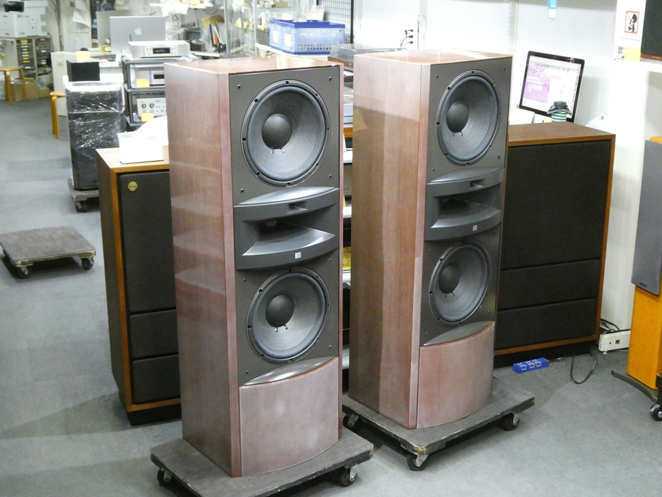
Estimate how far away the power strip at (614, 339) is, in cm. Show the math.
Edges: (598, 344), (630, 338)
True size ≈ 14.7 cm
Apparent size = √((630 - 598)² + (344 - 338)²) = 33 px
Focal length ≈ 900 px
Depth = focal length · true size / apparent size = 900 · 14.7 / 33 = 400.9 cm
